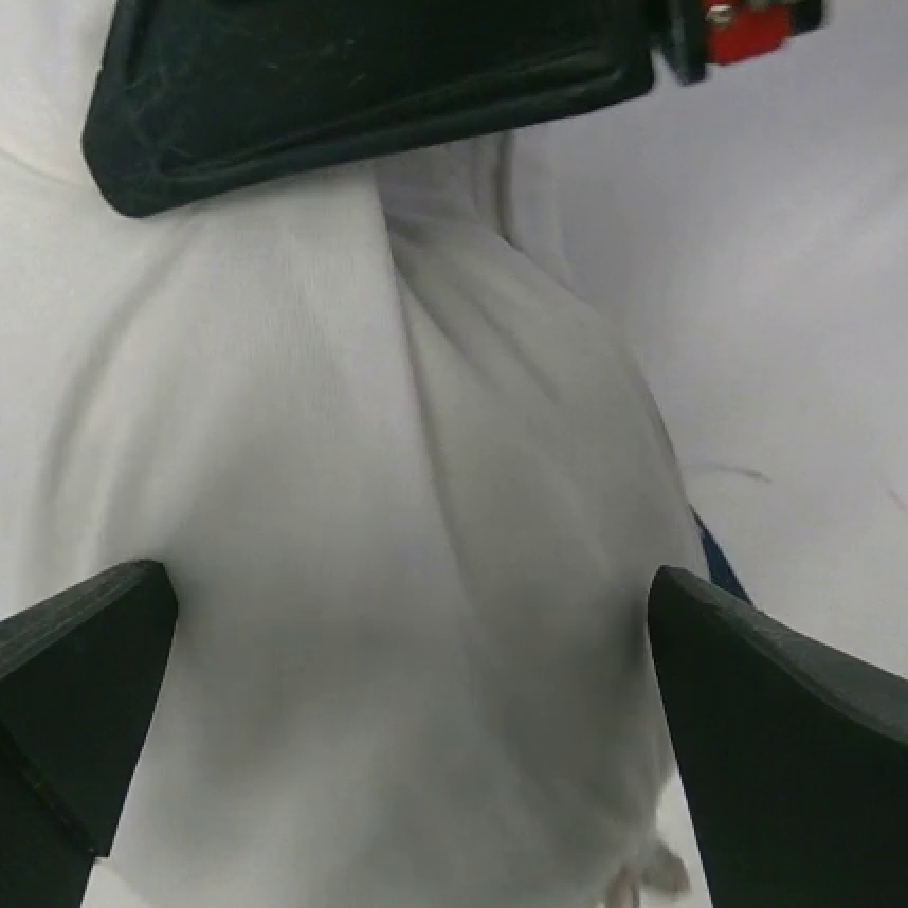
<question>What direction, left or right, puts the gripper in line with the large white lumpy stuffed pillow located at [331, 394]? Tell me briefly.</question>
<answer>Left, as far as I can tell.</answer>
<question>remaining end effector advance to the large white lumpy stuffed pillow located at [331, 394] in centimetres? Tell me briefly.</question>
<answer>About 1.6 cm.</answer>
